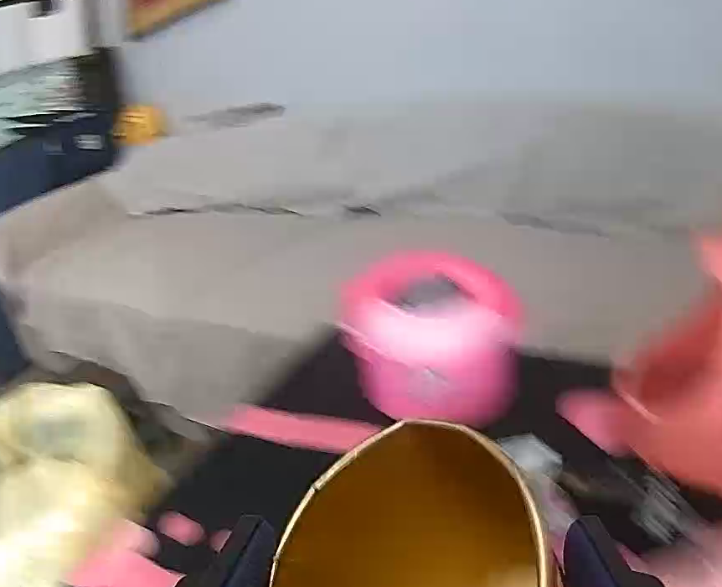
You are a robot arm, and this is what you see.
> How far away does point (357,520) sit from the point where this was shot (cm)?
12.0 centimeters.
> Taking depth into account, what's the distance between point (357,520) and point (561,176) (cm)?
104.9 centimeters.
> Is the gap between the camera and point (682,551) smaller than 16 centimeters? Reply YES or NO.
NO.
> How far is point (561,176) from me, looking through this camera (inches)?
40.4 inches.
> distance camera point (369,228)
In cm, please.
118.1 centimeters.
